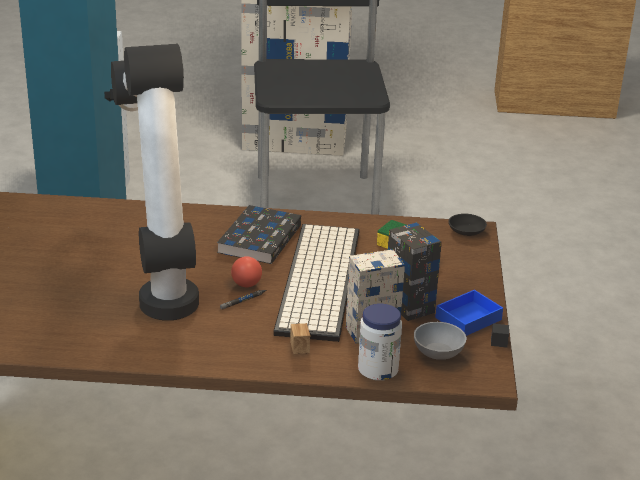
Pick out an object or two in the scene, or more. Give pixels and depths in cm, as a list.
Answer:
- bowl [467,224]: 271.6 cm
- book [259,234]: 260.1 cm

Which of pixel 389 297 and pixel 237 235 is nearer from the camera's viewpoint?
pixel 389 297

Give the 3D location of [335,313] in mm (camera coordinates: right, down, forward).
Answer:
(31, 146, 2354)

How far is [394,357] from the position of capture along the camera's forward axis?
7.128 feet

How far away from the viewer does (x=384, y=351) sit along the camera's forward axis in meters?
2.154

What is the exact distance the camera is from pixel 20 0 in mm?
3127

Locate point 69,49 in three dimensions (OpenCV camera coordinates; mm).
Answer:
(-675, -513, 3187)

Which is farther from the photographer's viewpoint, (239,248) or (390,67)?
(390,67)

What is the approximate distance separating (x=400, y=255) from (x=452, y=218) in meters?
0.409

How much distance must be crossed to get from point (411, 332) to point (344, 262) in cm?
26.8

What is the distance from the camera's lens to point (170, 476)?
115.96 inches

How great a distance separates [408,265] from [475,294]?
7.51 inches

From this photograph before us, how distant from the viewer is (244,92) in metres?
4.460

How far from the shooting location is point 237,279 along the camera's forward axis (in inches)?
95.65

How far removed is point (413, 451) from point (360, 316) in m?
0.904

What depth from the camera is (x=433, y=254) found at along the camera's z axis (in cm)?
231.9

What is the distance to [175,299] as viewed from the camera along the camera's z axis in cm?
234.7

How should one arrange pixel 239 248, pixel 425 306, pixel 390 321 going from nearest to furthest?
pixel 390 321, pixel 425 306, pixel 239 248
